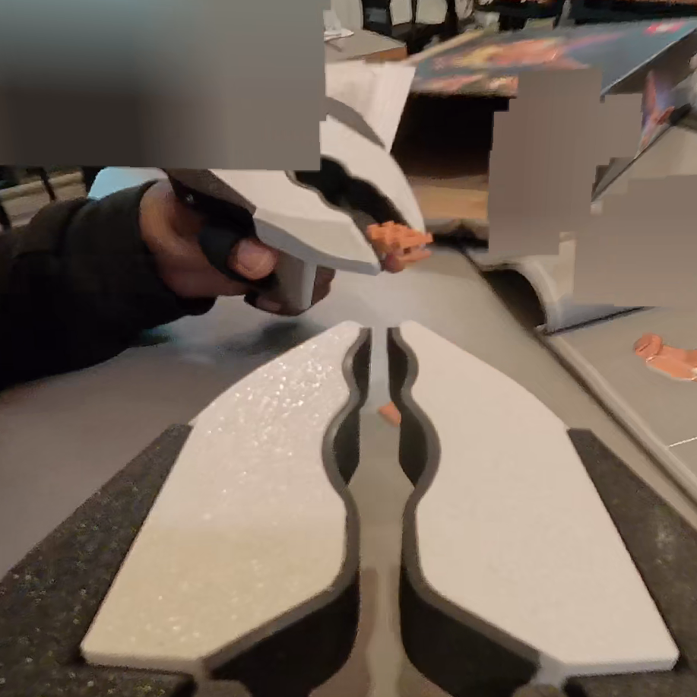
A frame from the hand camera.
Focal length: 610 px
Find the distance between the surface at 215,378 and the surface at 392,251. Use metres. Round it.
about 0.15 m
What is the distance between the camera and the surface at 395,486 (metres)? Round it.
about 0.25 m
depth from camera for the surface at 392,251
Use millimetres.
about 242 mm
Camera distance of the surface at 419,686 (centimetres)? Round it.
about 18 cm
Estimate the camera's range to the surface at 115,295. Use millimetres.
about 356 mm
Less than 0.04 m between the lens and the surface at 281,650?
no
